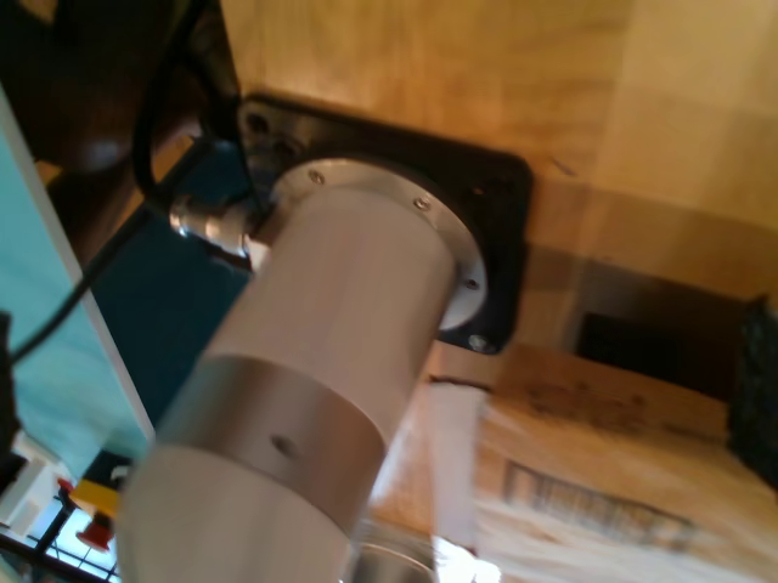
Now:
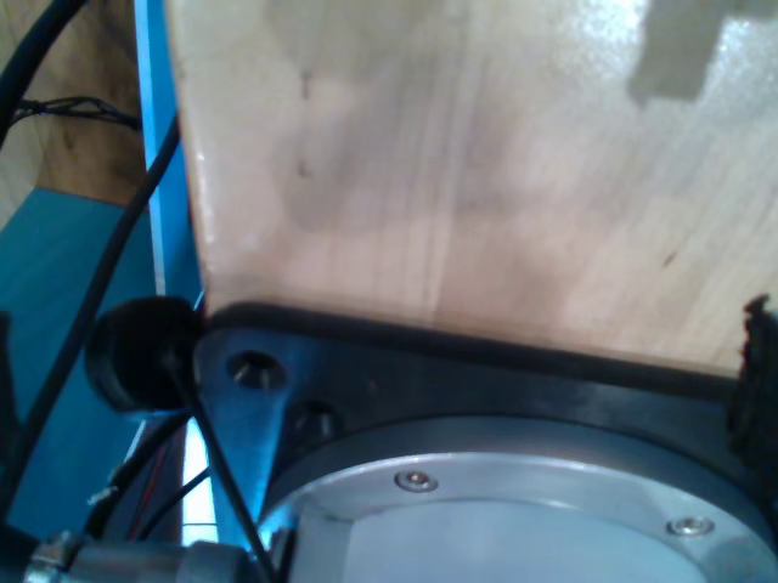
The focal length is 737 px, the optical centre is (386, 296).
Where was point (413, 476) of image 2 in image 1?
[314, 174]
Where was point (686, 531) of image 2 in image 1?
[422, 207]
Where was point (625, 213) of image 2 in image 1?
[368, 57]
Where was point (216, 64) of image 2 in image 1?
out of view
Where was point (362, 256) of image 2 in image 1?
[289, 73]
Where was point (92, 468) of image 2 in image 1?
hidden
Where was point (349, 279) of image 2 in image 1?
[287, 83]
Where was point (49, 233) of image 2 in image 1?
hidden
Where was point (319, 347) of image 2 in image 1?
[278, 112]
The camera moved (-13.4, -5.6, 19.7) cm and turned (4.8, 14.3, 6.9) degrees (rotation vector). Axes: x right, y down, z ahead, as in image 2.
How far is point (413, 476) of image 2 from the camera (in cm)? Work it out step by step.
Match in image 1: (314, 174)
Lens distortion: small
Without the rotation = (314, 174) rotated by (-4.8, -14.3, -6.9) degrees = (110, 253)
Parallax in x = 110 − 413 = -303 px
Pixels from centre = 110 − 386 = -276 px
Depth = (focal length × move right − pixels from centre × move ahead) / parallax = (737 × (-13.4) − (-276) × 19.7) / (-303) = (-9875.8 − (-5437.2)) / (-303) = -4438.6 / (-303) = 14.6 cm
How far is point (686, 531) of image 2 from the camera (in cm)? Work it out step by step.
Match in image 1: (422, 207)
Lens distortion: small
Without the rotation = (422, 207) rotated by (-4.8, -14.3, -6.9) degrees = (229, 276)
Parallax in x = 229 − 686 = -457 px
Pixels from centre = 229 − 386 = -157 px
Depth = (focal length × move right − pixels from centre × move ahead) / parallax = (737 × (-13.4) − (-157) × 19.7) / (-457) = (-9875.8 − (-3092.9)) / (-457) = -6782.9 / (-457) = 14.8 cm
